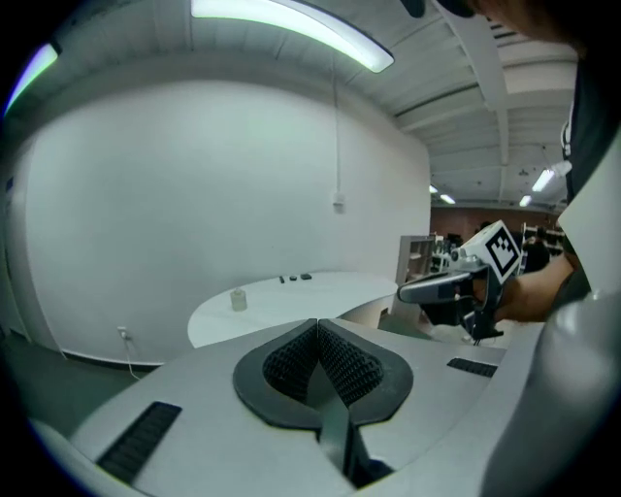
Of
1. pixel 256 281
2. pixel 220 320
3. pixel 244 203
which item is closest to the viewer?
pixel 220 320

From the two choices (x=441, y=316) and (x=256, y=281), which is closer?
(x=441, y=316)

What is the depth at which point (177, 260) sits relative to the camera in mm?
690

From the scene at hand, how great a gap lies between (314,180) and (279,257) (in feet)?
2.041

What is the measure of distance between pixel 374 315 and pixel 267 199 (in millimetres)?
1062

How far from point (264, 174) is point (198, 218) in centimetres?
48.9

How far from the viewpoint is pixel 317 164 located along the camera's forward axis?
1.013 meters

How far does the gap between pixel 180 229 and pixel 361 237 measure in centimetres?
138.6

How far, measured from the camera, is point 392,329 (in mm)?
1492

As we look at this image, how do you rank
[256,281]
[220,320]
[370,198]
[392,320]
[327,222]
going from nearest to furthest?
[220,320] < [256,281] < [327,222] < [370,198] < [392,320]

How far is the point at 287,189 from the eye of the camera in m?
0.946

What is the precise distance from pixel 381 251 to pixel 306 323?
5.305 ft

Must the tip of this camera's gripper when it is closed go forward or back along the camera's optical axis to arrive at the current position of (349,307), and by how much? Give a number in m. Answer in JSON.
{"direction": "forward", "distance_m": 0.557}

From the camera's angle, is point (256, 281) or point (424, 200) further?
point (424, 200)

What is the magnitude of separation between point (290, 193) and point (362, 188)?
695 millimetres

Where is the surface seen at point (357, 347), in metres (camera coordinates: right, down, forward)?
(0.024, 0.053, 0.069)

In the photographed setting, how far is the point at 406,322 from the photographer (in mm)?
1587

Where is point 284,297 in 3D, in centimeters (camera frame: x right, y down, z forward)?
(-14.4, 25.6, 74.3)

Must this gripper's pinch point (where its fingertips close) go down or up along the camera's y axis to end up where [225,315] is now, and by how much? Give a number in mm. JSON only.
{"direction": "down", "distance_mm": 231}

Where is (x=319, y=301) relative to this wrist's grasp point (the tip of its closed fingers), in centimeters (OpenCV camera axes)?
(3.0, 21.1, 60.5)

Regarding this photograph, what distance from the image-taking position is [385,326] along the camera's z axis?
1.555 metres

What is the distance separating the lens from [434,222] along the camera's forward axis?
4.384m

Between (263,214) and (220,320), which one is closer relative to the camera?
(220,320)

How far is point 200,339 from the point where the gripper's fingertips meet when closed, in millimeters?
549

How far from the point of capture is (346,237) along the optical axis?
1.249m

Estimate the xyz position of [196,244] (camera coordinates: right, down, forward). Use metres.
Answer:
(-0.684, -0.029, 0.736)

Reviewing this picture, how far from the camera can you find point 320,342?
0.096 metres
